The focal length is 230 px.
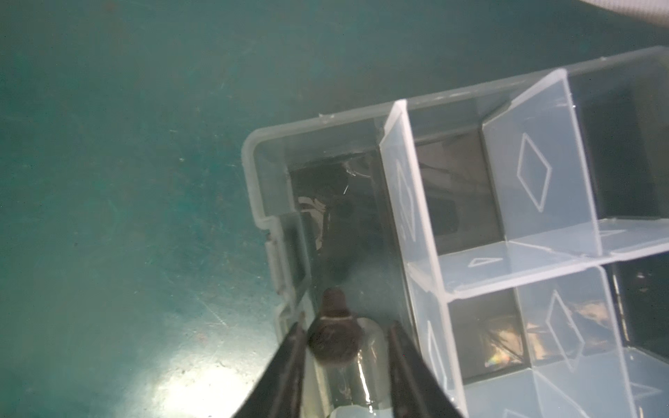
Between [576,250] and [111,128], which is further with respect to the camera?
[111,128]

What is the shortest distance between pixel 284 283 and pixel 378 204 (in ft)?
0.232

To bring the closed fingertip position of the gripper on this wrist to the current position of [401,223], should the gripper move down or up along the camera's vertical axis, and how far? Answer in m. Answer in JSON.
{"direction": "up", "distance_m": 0.039}

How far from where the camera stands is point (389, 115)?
11.1cm

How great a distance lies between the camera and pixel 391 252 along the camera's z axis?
14.2cm

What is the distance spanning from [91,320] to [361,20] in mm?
242

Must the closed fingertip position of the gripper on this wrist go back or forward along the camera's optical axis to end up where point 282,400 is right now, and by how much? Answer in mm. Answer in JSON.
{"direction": "back", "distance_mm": 34}

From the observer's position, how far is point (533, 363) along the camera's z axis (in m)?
0.140

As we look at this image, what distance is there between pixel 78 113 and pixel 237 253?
0.429ft

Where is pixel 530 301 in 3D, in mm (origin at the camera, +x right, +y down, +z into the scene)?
(106, 53, 133)

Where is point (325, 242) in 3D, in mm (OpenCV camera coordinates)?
(-11, 23, 143)

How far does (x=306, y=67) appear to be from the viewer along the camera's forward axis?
0.150 meters

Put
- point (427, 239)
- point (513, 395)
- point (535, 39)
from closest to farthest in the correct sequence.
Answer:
point (427, 239) < point (513, 395) < point (535, 39)

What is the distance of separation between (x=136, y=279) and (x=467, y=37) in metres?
0.252

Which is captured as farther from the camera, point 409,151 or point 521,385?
point 521,385

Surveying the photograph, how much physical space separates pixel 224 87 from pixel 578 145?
0.636 feet

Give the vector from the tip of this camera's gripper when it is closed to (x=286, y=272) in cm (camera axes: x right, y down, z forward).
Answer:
(-2.3, -2.2, 0.6)

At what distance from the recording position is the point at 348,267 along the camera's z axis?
0.142 metres

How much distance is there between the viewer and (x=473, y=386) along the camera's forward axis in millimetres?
138

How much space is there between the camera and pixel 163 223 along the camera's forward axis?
0.478 ft

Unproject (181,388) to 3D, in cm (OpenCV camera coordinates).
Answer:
(-9.8, 10.6, 14.2)

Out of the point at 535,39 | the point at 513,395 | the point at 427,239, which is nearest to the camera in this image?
the point at 427,239

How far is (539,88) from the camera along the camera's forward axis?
0.361 feet

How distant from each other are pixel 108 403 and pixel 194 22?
227 millimetres

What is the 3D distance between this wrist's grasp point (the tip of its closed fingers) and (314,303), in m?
0.047

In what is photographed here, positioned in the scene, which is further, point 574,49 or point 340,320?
point 574,49

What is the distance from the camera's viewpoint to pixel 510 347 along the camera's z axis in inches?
5.56
